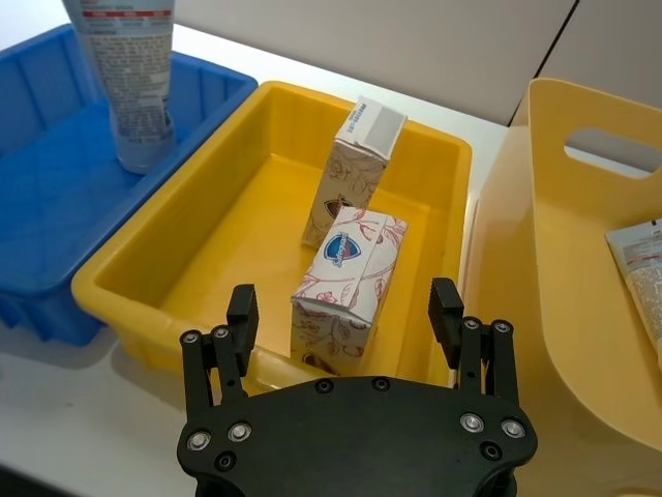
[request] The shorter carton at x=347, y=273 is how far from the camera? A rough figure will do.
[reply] 0.16 m
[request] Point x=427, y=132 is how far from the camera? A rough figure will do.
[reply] 0.32 m
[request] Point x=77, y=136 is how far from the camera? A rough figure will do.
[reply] 0.35 m
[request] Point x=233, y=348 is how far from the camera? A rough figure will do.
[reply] 0.15 m
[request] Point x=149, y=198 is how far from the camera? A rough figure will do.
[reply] 0.23 m
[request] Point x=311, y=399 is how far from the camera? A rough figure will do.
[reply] 0.12 m
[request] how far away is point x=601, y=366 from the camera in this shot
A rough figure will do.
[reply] 0.29 m
